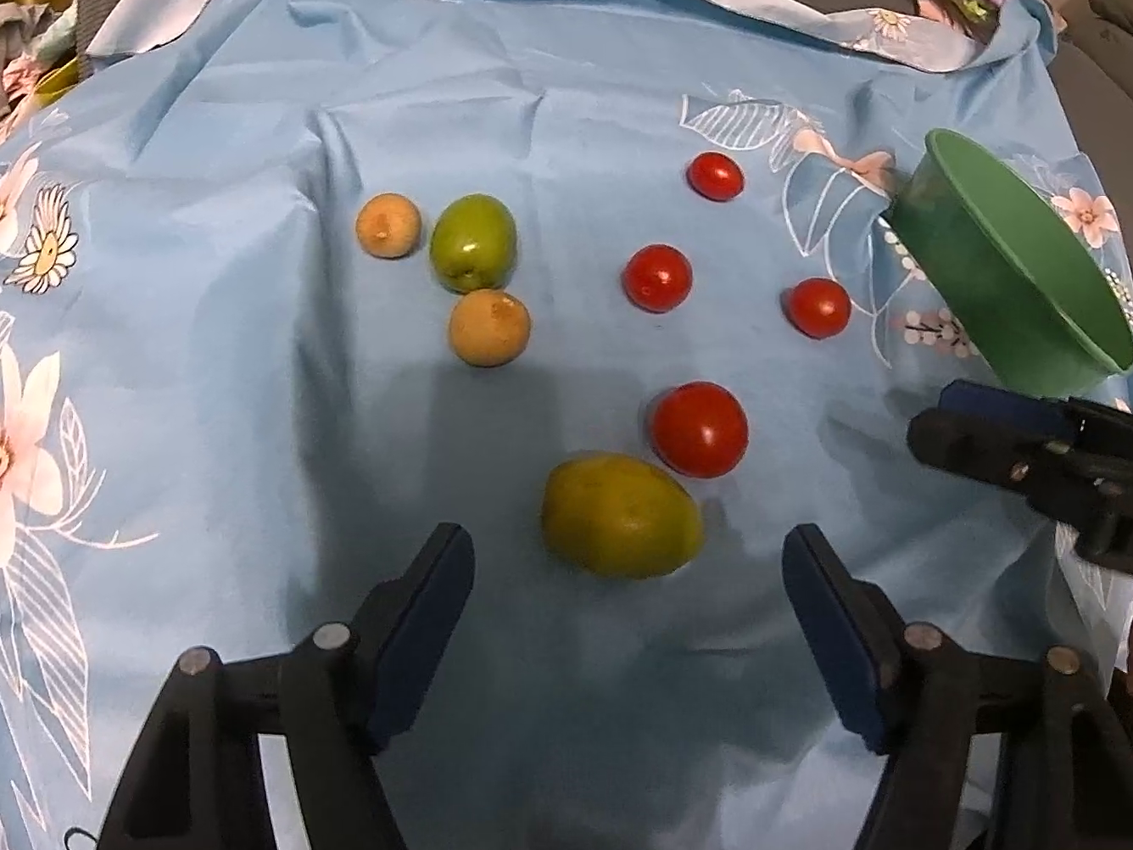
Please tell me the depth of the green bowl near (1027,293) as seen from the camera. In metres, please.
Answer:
0.195 m
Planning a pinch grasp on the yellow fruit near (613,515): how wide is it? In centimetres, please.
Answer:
4.3 cm
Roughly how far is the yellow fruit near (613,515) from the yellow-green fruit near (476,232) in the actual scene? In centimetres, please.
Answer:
10.9 cm
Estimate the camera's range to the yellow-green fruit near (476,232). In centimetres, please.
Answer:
17.0 cm
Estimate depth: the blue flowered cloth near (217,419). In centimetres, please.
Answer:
12.7 cm
